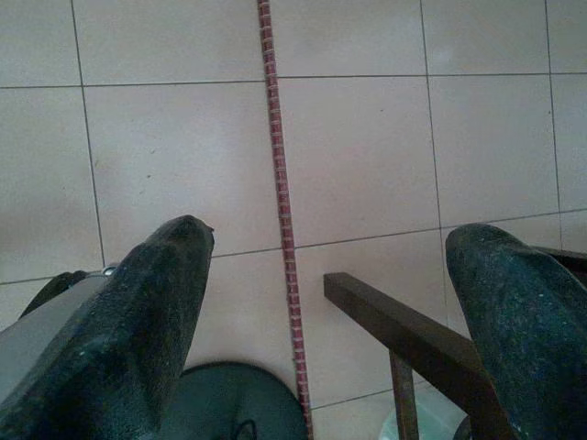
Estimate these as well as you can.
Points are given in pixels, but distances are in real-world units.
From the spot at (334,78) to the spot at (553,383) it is 71.2 cm.
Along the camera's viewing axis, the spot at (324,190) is 71.3 cm out.
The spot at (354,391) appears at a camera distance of 74.4 cm.
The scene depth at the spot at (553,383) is 6.2 cm.
